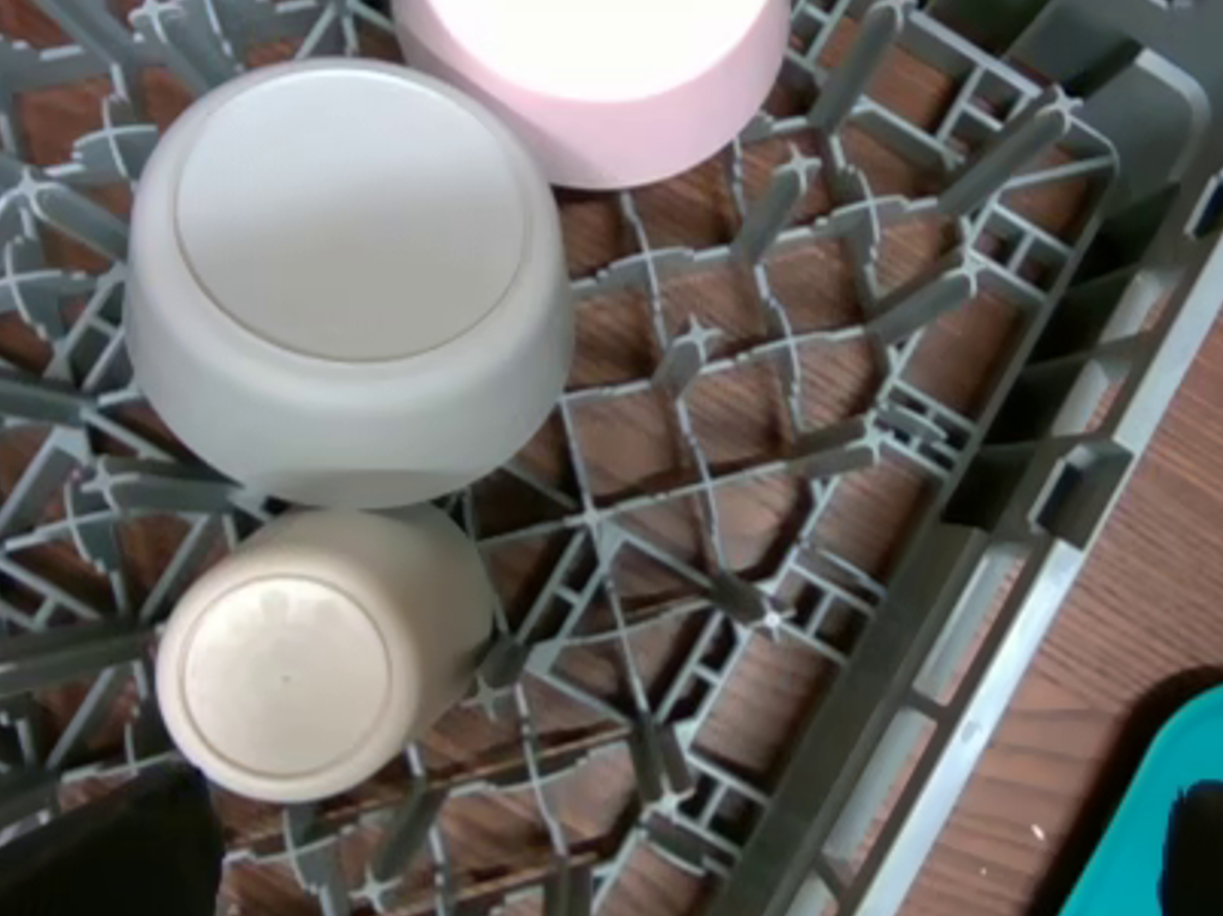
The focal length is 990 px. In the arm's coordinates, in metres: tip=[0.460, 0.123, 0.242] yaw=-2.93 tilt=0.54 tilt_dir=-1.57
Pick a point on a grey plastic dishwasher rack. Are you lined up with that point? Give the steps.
Grey plastic dishwasher rack: at (1105, 318)
Where the gripper would land: (602, 620)
Gap right in the picture ≈ 0.152 m
Gap up in the picture ≈ 0.097 m
Picture right, in the arm's axes = (cos(yaw), sin(yaw)) = (cos(-2.93), sin(-2.93)) = (-0.978, -0.210)
Picture up, in the arm's axes = (-sin(yaw), cos(yaw)) = (0.210, -0.978)
Move = gap right * picture right + gap up * picture up = 0.152 * (-0.978, -0.210) + 0.097 * (0.210, -0.978) = (-0.128, -0.127) m
Target = tip + move = (0.460, 0.123) + (-0.128, -0.127) = (0.332, -0.004) m
Length of the move = sqrt((-0.128)^2 + (-0.127)^2) = 0.180 m
Lined up (within 0.02 m)? 0.180 >= 0.02, so no
